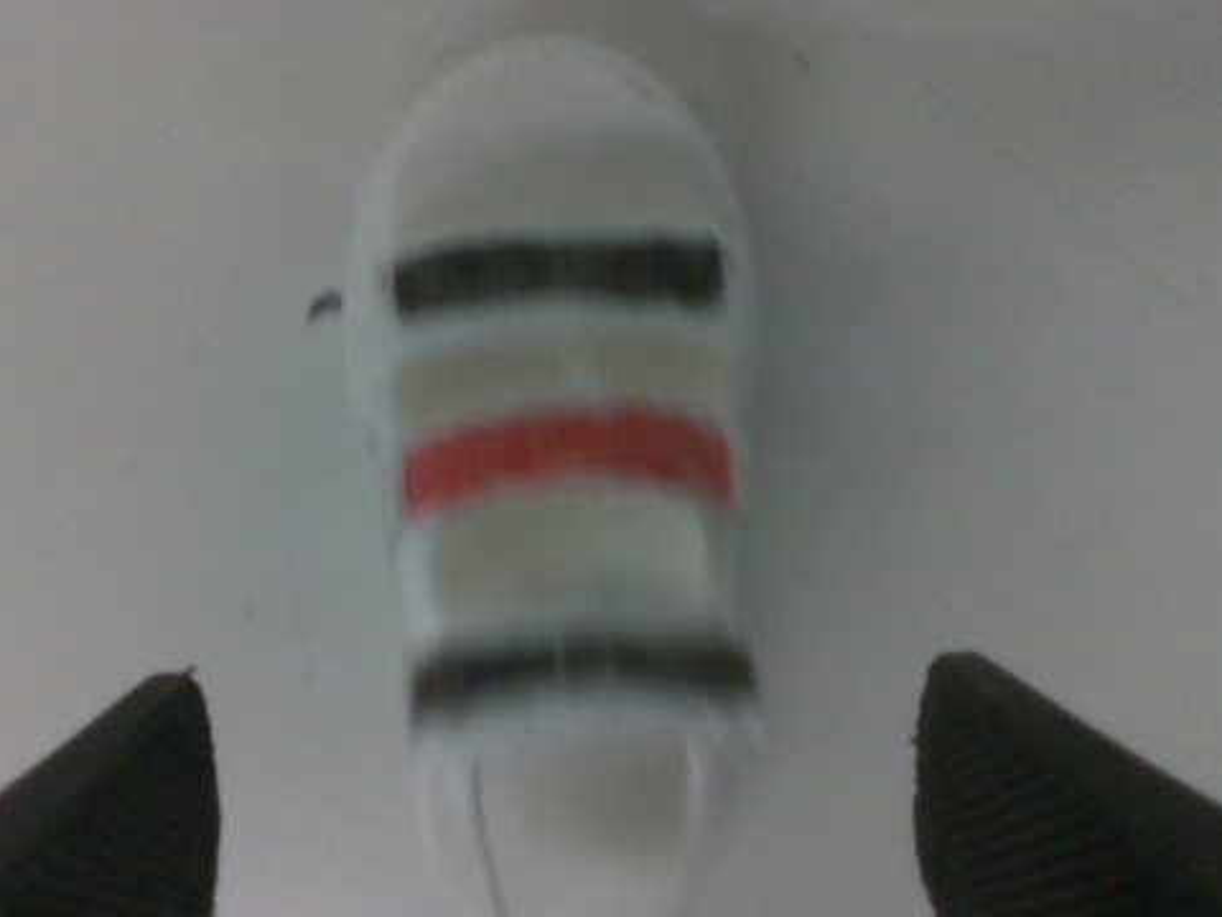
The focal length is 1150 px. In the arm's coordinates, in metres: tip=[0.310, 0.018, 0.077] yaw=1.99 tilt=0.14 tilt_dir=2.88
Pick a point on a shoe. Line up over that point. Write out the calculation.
Shoe: pixel (563, 459)
Spot straight below the gripper: (539, 663)
Offset right in the image: about 0.004 m
Offset up in the image: about 0.024 m
Image right, in the arm's axes = (cos(yaw), sin(yaw)) = (cos(1.99), sin(1.99)) = (-0.407, 0.913)
Image up, in the arm's axes = (-sin(yaw), cos(yaw)) = (-0.913, -0.407)
Move = offset right * image right + offset up * image up = 0.004 * (-0.407, 0.913) + 0.024 * (-0.913, -0.407) = (-0.024, -0.006) m
New position = tip + move = (0.310, 0.018) + (-0.024, -0.006) = (0.286, 0.012) m
Length of the move = sqrt((-0.024)^2 + (-0.006)^2) = 0.025 m
Lined up before the move (within 0.02 m)? 0.025 >= 0.02, so no
